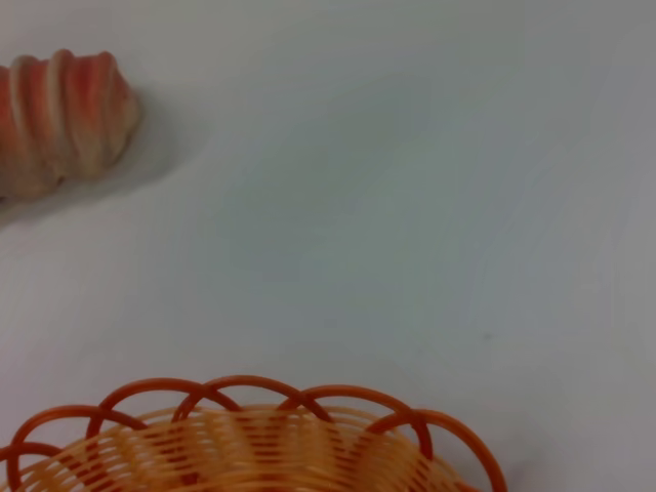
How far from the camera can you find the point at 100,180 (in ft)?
0.95

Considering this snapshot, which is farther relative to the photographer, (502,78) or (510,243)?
(502,78)

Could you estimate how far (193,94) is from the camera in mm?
310

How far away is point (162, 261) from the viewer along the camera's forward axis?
266 millimetres

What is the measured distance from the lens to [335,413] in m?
0.22

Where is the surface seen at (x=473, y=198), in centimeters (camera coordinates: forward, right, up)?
(26.5, 5.9, 2.1)

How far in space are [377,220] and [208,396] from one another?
10.0 centimetres

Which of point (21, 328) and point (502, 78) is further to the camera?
point (502, 78)

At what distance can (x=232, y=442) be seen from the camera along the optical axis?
0.21 metres

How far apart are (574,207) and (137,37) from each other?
237 millimetres

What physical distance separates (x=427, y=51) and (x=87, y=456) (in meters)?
0.23

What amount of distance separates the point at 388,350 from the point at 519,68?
0.15 metres

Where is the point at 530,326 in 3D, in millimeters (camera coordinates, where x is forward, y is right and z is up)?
(236, 74, -30)

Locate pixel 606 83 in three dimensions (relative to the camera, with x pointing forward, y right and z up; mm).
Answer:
(286, 124, 75)

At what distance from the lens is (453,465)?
21.6 cm

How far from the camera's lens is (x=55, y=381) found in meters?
0.24

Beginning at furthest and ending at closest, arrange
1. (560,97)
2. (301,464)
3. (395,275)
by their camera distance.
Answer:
1. (560,97)
2. (395,275)
3. (301,464)

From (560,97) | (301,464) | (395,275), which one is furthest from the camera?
(560,97)

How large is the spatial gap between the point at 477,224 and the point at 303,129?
9.3 cm

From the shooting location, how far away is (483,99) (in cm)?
28.9

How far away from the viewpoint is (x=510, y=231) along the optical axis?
0.26m

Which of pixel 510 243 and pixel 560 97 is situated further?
pixel 560 97

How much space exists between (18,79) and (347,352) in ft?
0.60
